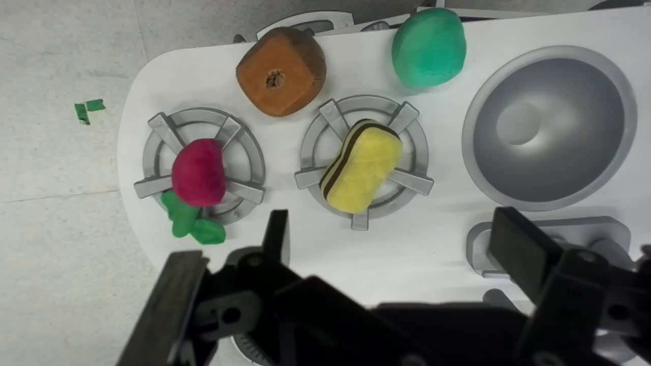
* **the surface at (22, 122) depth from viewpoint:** 945 millimetres
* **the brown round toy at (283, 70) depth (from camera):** 329 millimetres
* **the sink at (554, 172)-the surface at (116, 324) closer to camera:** the sink at (554, 172)
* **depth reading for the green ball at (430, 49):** 321 millimetres
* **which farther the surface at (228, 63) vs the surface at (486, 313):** the surface at (228, 63)
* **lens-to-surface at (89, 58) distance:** 887 millimetres
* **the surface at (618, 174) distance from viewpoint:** 393 millimetres
